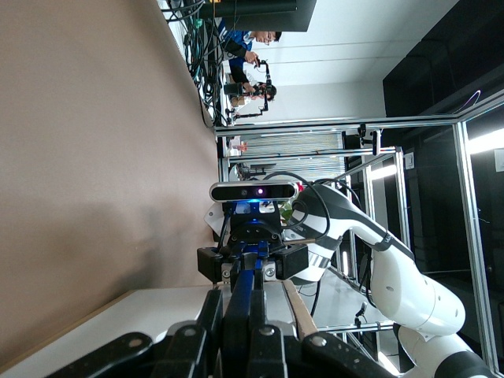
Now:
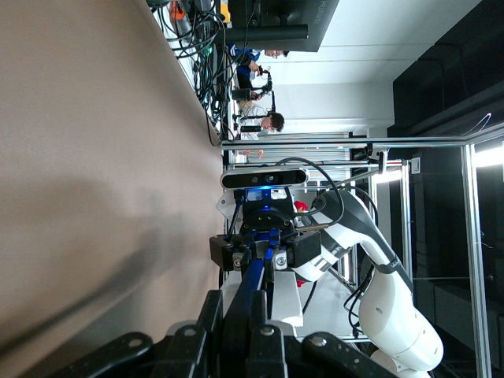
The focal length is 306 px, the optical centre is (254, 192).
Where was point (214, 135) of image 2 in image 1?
[207, 116]
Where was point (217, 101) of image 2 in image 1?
[209, 83]
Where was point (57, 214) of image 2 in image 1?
[43, 101]
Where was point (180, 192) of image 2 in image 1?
[174, 154]
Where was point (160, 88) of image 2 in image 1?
[150, 40]
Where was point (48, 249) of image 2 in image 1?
[34, 130]
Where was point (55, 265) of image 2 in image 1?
[42, 152]
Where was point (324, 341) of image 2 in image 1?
on the gripper
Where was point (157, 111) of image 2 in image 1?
[148, 60]
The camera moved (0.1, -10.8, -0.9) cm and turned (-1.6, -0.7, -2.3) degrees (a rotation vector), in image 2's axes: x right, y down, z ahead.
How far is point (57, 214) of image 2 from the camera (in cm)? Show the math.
Match in image 1: (43, 101)
Lens distortion: small
Corrected for the turn = (43, 101) rotated by (1.6, 0.7, 2.3) degrees = (51, 84)
Parallax in y = 84 - 214 = -130 px
Pixels from centre = 84 - 192 = -108 px
Depth = (focal length * move down - pixels from centre * move ahead) / parallax = (306 * (-10.8) - (-108) * (-0.9)) / (-130) = (-3304.8 - 97.2) / (-130) = -3402 / (-130) = 26.2 cm
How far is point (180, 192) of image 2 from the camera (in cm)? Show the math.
Match in image 1: (174, 154)
Lens distortion: small
Corrected for the turn = (174, 154) rotated by (1.6, 0.7, 2.3) degrees = (179, 142)
Parallax in y = 142 - 192 = -50 px
Pixels from centre = 142 - 192 = -50 px
Depth = (focal length * move down - pixels from centre * move ahead) / parallax = (306 * (-10.8) - (-50) * (-0.9)) / (-50) = (-3304.8 - 45) / (-50) = -3349.8 / (-50) = 67.0 cm
